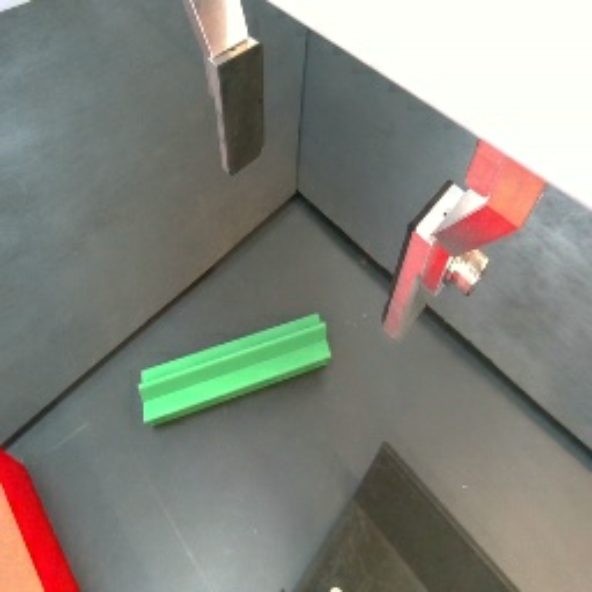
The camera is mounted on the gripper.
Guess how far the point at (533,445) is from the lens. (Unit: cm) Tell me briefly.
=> About 28.4 cm from the camera.
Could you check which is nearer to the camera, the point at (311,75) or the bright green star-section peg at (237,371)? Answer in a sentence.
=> I'd say the bright green star-section peg at (237,371).
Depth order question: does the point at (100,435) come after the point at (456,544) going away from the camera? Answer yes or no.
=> Yes
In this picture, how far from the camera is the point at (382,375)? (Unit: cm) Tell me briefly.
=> Estimated at 31.2 cm.
